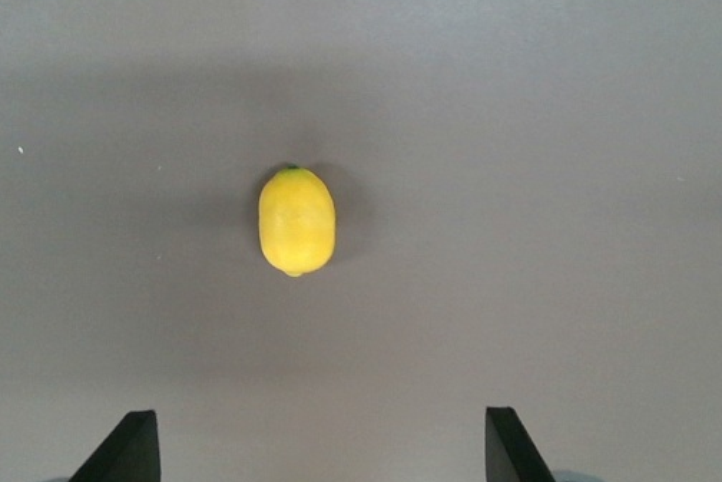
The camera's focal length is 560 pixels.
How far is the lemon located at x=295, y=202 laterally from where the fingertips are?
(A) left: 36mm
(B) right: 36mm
(A) left: 36mm
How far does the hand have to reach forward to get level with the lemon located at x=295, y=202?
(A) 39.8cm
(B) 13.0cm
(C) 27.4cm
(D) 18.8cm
(C) 27.4cm
